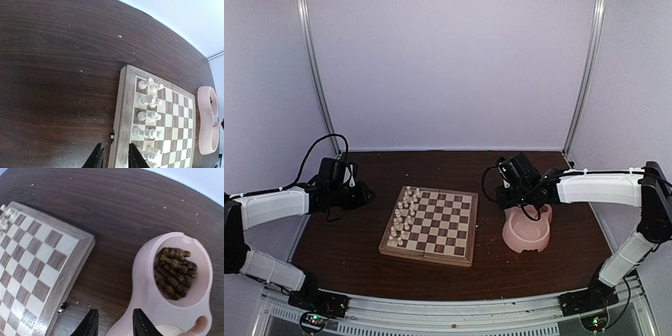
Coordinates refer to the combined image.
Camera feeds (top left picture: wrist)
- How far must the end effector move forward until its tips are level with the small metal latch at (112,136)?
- About 8.2 centimetres
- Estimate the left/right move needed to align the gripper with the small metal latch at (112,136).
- Left 0.7 centimetres
